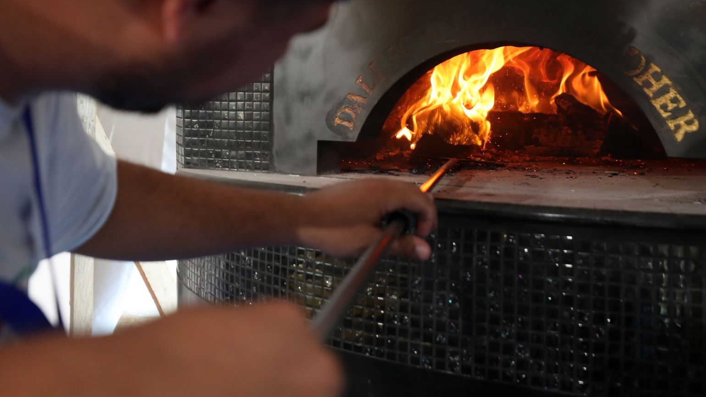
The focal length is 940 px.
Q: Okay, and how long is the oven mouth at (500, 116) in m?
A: 0.53 metres.
